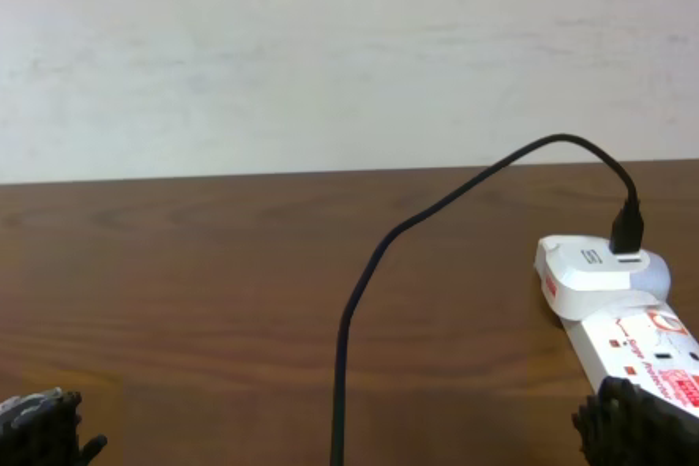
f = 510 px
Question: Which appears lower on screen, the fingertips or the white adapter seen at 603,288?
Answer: the fingertips

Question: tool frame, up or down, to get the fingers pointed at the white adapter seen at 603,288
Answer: down

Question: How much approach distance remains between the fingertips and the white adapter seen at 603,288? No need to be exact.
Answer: 20 centimetres

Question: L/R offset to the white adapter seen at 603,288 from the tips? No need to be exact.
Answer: right: 17 centimetres

